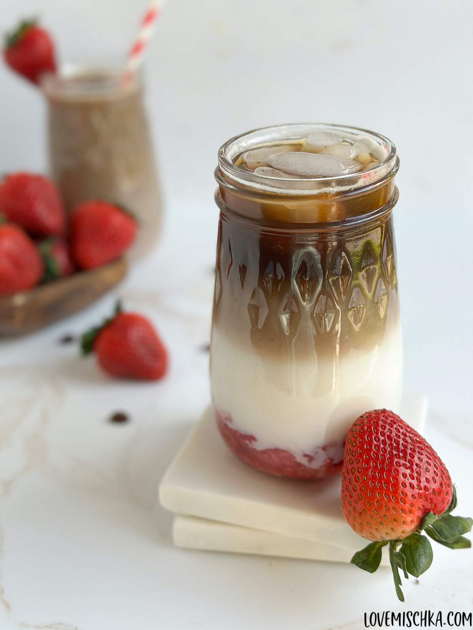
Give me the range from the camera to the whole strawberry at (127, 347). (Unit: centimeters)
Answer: Approximately 56.9 centimeters.
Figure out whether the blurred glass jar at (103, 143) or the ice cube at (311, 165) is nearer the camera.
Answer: The ice cube.
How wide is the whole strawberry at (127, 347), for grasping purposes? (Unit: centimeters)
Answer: Approximately 3.5 centimeters.
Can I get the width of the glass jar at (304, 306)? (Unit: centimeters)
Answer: Approximately 6.8 centimeters.
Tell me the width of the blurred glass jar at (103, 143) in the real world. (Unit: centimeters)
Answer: Approximately 6.6 centimeters.
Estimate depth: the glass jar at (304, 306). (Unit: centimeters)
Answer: Approximately 40.4 centimeters.
